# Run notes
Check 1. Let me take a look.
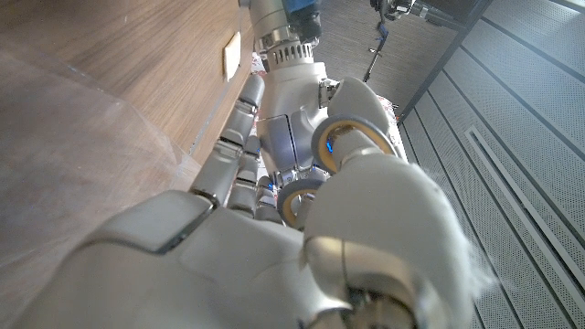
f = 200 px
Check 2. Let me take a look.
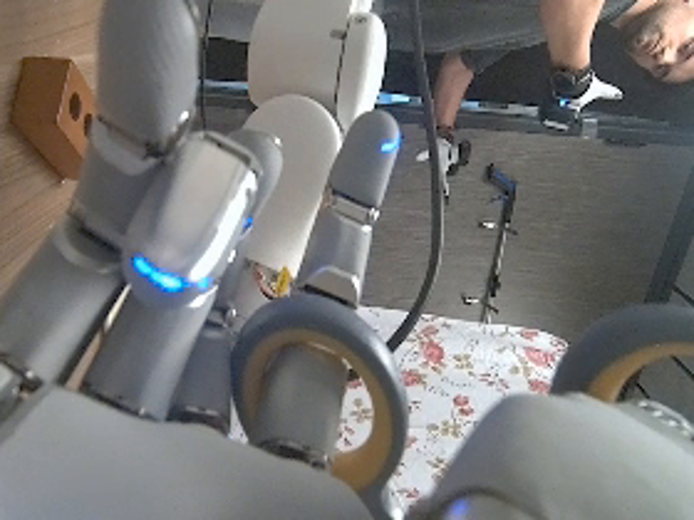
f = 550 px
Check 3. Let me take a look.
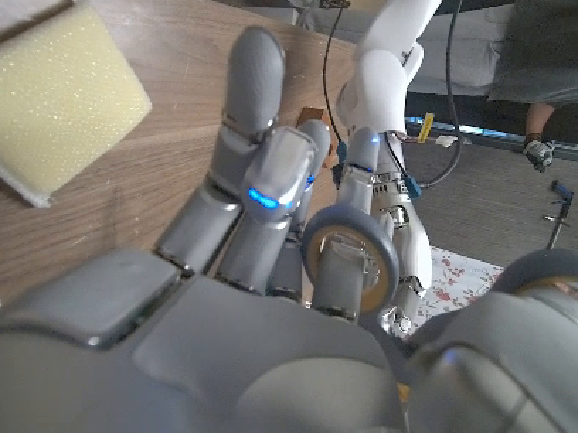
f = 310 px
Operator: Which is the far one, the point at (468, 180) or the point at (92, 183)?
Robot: the point at (468, 180)
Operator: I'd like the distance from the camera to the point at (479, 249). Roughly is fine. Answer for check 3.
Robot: 1955 millimetres
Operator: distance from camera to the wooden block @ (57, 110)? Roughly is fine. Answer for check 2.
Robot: 403 millimetres
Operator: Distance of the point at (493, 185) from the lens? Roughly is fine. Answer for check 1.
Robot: 1268 millimetres
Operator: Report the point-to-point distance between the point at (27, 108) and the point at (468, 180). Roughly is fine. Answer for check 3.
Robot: 2114 millimetres
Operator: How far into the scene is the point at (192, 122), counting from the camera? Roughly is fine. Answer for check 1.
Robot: 406 millimetres
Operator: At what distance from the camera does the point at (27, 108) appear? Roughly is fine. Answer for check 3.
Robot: 202 millimetres
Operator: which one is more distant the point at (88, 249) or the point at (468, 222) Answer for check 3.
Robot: the point at (468, 222)
